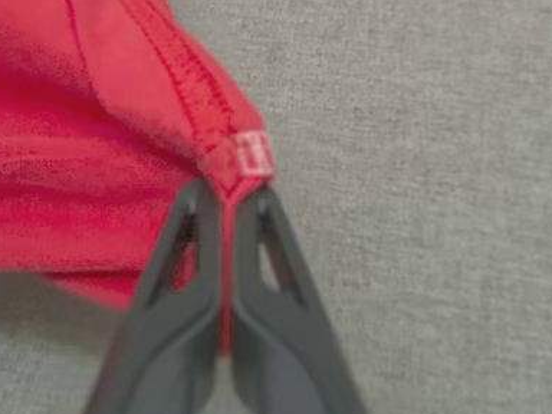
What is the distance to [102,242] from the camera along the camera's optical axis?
0.482 feet

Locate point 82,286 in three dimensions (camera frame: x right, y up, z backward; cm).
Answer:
(-4.2, -1.7, -15.0)

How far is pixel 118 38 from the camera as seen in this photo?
13.9 centimetres

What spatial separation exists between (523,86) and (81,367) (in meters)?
0.130

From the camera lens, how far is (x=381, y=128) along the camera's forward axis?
0.179m

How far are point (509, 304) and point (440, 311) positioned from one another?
1.5cm

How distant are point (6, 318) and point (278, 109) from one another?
0.275ft

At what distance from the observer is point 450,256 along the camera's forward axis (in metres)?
0.161

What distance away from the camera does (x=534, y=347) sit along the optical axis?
15.2 centimetres

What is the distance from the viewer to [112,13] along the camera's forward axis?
0.143m

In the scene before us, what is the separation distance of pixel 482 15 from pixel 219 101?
103 mm

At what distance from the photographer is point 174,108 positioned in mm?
131

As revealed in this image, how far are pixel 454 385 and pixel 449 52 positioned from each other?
91mm

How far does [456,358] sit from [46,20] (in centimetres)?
11.1

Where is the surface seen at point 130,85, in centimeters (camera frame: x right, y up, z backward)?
(-2.8, 2.4, -13.5)

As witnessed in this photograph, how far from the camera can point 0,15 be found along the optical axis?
14.5cm

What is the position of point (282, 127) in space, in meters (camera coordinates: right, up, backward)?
(0.002, 0.021, -0.179)

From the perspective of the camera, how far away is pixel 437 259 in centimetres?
16.1
